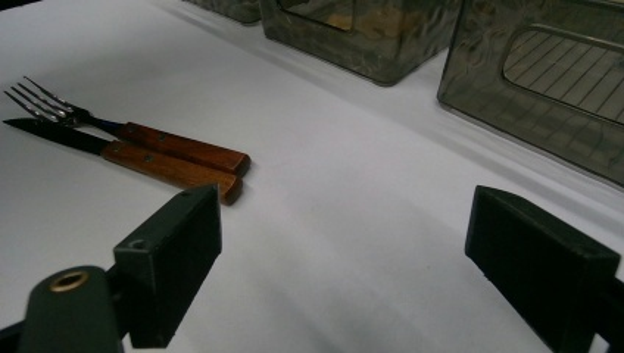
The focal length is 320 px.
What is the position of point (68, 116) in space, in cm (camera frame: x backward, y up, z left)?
(-23.2, 4.4, 17.8)

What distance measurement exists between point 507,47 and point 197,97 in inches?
8.02

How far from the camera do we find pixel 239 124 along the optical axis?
0.217 metres

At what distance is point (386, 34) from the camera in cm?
21.0

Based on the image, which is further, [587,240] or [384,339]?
[384,339]

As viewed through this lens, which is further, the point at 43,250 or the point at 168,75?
the point at 168,75

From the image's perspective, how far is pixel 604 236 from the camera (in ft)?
0.464

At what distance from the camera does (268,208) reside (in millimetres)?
167

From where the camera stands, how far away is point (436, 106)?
213 millimetres

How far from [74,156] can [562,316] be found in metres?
0.254

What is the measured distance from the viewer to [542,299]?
6.9cm

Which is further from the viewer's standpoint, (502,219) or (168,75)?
(168,75)

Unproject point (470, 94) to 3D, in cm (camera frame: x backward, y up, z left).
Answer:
(-19.2, 4.9, -9.6)

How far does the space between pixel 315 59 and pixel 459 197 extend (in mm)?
168

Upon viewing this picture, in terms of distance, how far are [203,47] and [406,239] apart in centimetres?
25.9

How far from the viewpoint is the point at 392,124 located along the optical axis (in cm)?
20.4

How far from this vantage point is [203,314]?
13.2 centimetres

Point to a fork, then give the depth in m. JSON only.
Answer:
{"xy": [111, 125], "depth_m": 0.220}

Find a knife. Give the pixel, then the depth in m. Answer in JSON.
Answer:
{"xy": [133, 155], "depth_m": 0.189}
